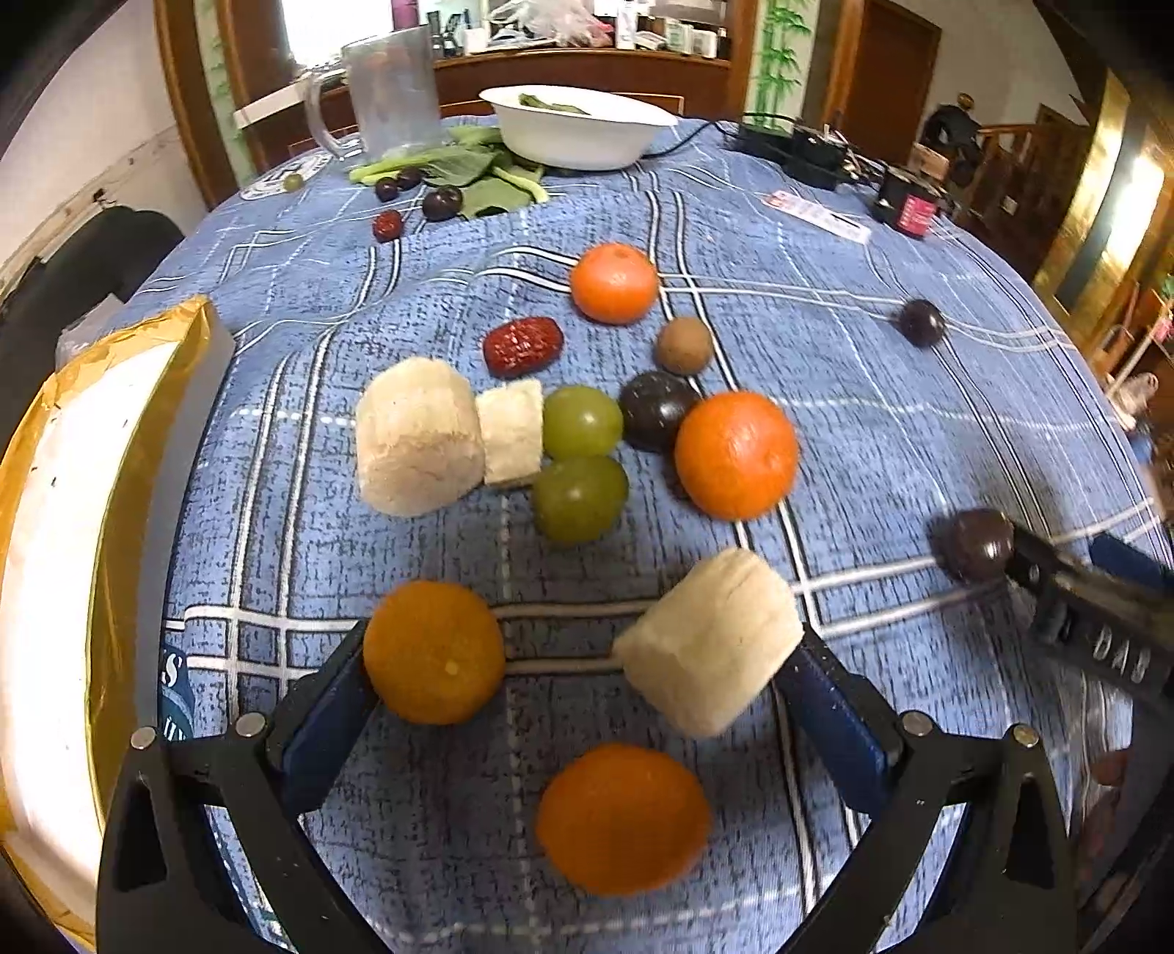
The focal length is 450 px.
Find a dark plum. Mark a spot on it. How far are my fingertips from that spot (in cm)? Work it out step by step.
Where the fingertips would meet: at (583, 612), depth ~ 13.1 cm
Dark plum: at (656, 407), depth ~ 13.1 cm
Forward = object depth - fingertip depth = 13.1 - 13.1 = 0.0 cm
Right of the fingertips ~ 2.2 cm
Down from the fingertips ~ -6.0 cm
Total distance = sqrt(forward**2 + right**2 + down**2) = sqrt(0.0**2 + 2.2**2 + (-6.0)**2) = 6.4 cm
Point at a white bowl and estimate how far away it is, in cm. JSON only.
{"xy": [582, 131], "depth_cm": 23.0}
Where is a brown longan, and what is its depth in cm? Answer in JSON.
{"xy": [684, 346], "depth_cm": 14.9}
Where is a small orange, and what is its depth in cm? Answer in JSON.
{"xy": [434, 652], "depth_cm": 8.5}
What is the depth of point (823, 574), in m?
0.120
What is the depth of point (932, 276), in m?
0.235
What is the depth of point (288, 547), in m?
0.118
